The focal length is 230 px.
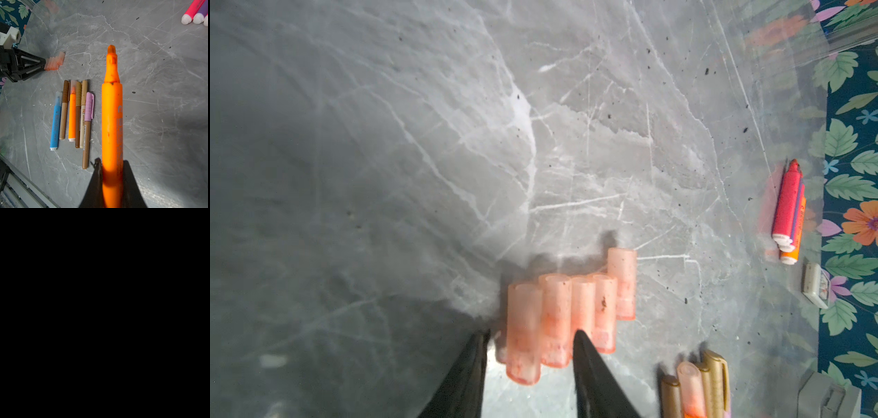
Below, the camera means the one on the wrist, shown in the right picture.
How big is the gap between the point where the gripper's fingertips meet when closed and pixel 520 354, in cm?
0.7

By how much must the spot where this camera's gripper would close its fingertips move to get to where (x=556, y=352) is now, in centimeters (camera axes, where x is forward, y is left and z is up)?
(0.7, -1.0, -0.8)

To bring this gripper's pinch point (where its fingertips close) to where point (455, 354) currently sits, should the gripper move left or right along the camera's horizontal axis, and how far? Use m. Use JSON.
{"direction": "left", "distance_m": 0.030}

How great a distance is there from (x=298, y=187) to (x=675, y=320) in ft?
0.749

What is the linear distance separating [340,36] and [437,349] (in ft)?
0.342

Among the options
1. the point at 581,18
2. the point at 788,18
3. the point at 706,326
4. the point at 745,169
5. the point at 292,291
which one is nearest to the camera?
the point at 292,291

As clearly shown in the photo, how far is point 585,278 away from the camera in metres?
0.117

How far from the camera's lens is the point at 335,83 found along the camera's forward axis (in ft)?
0.238

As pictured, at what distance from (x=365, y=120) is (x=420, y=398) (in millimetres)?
94

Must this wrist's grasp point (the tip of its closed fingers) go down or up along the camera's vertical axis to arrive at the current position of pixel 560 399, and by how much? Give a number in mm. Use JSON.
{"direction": "down", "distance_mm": 42}

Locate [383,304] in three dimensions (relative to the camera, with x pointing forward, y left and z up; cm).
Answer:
(7.9, 5.1, -3.0)

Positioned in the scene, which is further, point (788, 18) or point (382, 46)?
point (788, 18)

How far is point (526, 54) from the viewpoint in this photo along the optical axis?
0.354 ft

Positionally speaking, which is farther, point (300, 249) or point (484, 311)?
point (484, 311)

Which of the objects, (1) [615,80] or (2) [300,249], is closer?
(2) [300,249]

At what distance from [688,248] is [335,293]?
222 mm

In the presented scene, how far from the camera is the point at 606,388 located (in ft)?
0.213

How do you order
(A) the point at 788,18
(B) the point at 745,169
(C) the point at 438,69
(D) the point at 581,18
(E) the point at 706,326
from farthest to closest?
(A) the point at 788,18 > (B) the point at 745,169 > (E) the point at 706,326 > (D) the point at 581,18 > (C) the point at 438,69

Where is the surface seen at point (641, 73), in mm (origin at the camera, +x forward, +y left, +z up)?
(153, -72, 85)

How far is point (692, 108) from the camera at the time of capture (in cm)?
19.0

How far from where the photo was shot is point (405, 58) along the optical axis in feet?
0.271

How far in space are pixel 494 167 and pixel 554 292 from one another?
57 mm

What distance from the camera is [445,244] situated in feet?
0.294

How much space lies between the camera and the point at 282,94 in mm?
66

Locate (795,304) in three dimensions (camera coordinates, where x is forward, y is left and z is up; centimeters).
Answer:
(37.1, -41.8, -13.9)

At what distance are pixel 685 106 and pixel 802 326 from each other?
0.485 m

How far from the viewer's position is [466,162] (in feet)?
0.309
